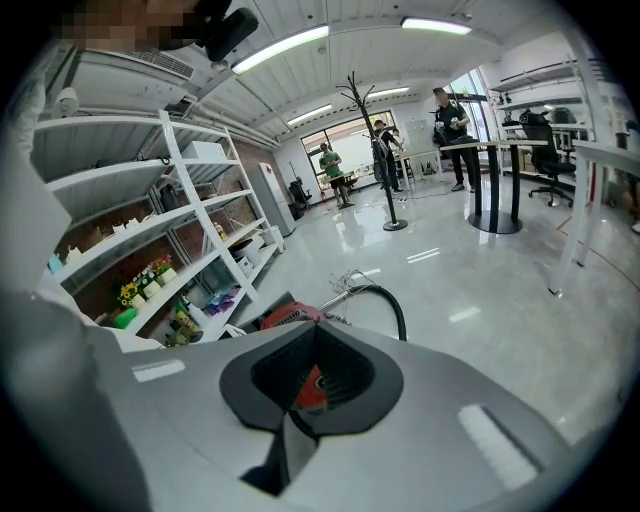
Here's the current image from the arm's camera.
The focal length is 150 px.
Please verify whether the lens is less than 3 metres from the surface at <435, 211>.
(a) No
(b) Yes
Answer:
b
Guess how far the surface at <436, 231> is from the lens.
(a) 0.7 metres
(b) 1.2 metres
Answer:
b
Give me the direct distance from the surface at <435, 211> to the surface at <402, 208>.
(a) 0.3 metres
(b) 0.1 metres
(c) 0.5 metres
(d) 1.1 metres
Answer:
c
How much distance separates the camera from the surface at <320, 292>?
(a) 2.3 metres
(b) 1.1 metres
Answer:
b
